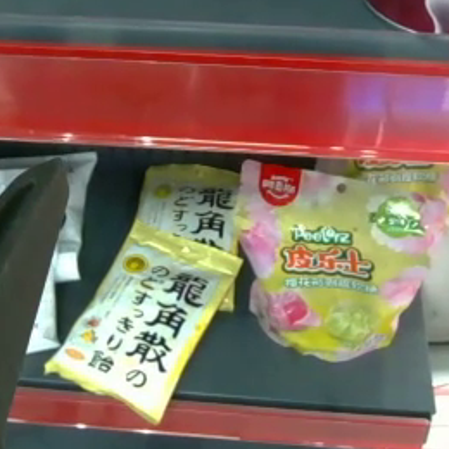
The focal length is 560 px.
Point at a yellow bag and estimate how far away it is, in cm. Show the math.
Pixel: (133, 335)
Edges: (103, 392), (184, 241)
Span in the image = sqrt((184 - 103)^2 + (392 - 241)^2) = 171 px
True span ≈ 18.1 cm
Distance = focal length * true span / span in the image = 560 * 18.1 / 171 = 59.3 cm
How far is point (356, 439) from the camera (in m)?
0.550
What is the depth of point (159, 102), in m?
0.236
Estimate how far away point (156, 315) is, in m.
0.580
